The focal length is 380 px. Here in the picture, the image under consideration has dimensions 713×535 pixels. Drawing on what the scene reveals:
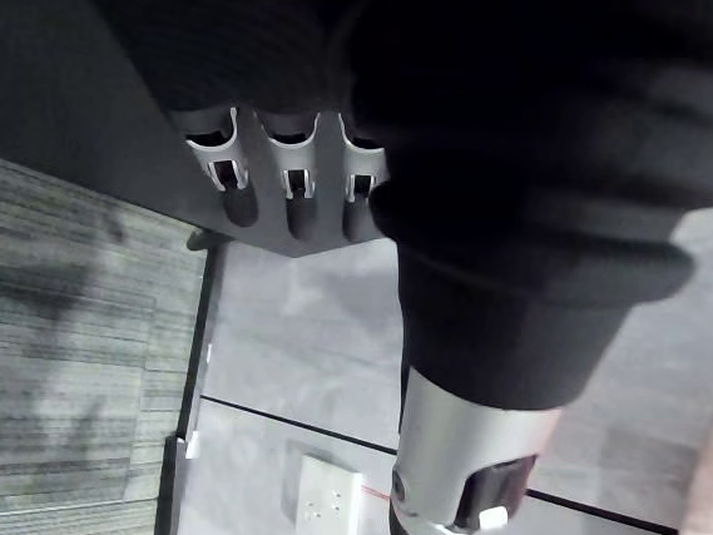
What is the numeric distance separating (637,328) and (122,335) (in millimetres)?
680

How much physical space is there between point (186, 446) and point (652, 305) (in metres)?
0.693

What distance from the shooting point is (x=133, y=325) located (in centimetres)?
62.9

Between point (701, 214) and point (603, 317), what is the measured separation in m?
0.241

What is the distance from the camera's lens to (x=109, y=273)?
0.611 metres

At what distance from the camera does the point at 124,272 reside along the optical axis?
0.626 meters

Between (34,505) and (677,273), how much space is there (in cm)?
75.9

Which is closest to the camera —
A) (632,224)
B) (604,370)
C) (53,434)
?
(632,224)

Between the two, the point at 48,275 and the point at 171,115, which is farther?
the point at 48,275

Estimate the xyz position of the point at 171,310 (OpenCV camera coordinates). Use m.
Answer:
(-0.325, 0.076, 0.674)

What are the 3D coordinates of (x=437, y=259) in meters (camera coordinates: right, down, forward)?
(0.013, -0.001, 0.061)

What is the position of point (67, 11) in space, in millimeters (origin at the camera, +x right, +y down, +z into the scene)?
(-140, -124, 194)

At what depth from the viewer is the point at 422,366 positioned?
0.077 metres

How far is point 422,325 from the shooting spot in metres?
0.072

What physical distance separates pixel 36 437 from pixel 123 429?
10.9 cm

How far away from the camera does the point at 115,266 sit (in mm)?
618

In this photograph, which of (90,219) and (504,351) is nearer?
(504,351)

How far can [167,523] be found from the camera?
62.9 cm

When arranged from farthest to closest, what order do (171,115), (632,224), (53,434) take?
(53,434) → (171,115) → (632,224)

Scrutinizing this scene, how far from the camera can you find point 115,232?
2.041ft

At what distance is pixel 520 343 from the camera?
0.061 metres

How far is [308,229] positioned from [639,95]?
0.128m

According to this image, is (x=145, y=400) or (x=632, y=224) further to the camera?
(x=145, y=400)
